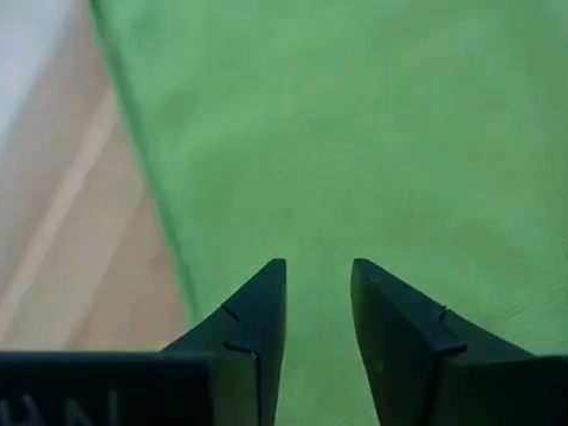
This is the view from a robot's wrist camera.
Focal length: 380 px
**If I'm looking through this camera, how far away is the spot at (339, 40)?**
7.0 inches

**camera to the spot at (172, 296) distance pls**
6.4 inches

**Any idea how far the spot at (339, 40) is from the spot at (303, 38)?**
0.7 inches

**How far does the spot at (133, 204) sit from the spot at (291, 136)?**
3.1 inches

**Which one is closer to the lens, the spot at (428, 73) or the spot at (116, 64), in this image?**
the spot at (428, 73)

